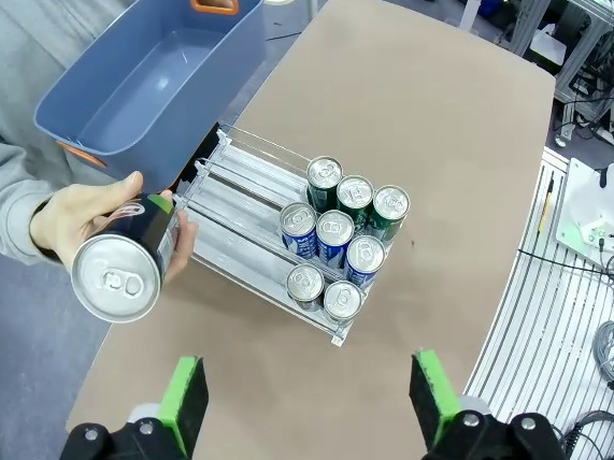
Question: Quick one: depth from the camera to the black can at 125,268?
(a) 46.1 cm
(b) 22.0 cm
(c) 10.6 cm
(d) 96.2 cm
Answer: (b)

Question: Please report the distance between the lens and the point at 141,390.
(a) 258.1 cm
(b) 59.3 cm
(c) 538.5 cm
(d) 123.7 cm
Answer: (b)

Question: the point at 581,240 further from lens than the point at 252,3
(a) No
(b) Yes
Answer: (b)

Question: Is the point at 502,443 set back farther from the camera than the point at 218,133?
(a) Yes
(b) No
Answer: (b)

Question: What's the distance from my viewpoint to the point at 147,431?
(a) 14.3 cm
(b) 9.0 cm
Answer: (b)

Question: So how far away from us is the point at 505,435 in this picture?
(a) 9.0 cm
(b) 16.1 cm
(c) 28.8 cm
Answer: (a)

